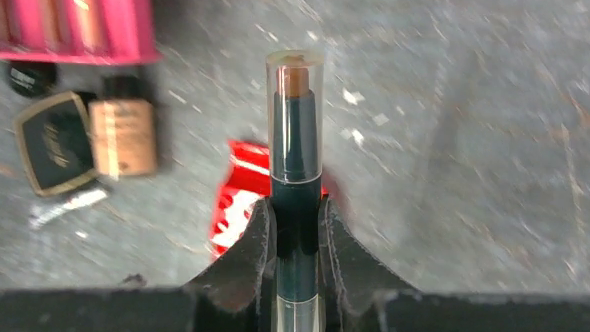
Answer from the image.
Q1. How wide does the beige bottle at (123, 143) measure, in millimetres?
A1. 38 millimetres

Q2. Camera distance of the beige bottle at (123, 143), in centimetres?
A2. 27.4 centimetres

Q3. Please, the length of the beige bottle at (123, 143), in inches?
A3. 2.6 inches

